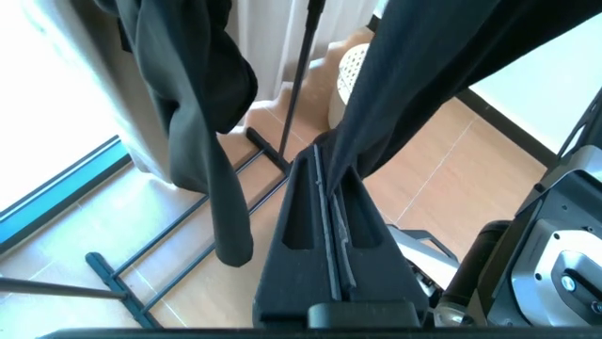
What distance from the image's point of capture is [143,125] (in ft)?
2.687

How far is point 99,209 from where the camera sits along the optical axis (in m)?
1.189

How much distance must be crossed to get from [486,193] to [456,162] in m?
0.204

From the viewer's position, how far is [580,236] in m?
0.367

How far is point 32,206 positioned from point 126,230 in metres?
0.337

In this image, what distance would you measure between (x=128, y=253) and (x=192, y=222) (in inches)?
10.01

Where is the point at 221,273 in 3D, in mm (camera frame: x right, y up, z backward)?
(-289, -389, -1140)

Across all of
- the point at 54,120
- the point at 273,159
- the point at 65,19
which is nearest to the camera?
the point at 65,19

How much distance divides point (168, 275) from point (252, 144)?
63.7 cm

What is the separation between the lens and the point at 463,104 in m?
1.694

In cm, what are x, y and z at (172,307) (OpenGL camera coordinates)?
(-44.7, -48.8, -107.1)

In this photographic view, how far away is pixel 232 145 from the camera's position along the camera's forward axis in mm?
1377

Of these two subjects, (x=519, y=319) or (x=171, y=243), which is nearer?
(x=519, y=319)

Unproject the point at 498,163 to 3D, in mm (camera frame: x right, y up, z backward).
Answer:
(1038, 36, -1562)

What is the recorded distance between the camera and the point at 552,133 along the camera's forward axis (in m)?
1.442

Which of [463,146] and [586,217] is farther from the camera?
[463,146]

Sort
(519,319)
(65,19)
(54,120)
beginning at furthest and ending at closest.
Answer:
(54,120)
(65,19)
(519,319)

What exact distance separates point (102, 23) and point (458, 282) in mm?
744

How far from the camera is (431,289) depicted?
97.0 centimetres

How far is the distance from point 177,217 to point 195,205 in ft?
0.270

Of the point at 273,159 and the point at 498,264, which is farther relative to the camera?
the point at 273,159

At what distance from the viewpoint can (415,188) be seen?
1.441m

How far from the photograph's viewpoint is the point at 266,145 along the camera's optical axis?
1373 mm
